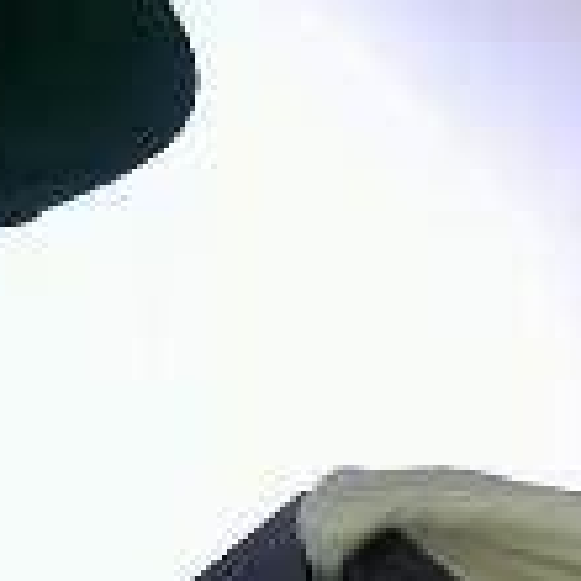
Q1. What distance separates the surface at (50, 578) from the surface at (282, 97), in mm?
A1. around 214 mm

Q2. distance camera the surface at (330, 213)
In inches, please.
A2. around 20.5 in

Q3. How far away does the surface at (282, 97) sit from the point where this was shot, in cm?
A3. around 52.6 cm

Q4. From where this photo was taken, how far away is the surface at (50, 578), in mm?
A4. around 454 mm

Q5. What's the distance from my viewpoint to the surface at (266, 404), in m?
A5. around 0.489 m

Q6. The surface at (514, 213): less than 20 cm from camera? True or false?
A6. false

